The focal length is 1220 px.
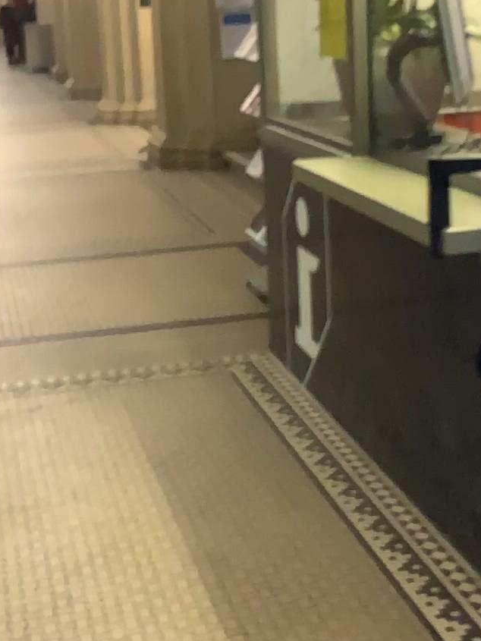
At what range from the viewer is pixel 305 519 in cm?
363

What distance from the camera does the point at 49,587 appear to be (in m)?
3.27

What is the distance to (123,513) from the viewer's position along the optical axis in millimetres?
3710

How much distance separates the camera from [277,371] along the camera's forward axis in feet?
16.2

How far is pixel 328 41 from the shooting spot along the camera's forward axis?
4.07 m

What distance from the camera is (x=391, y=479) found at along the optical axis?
382 centimetres

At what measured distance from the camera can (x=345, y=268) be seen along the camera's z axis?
4.18 m
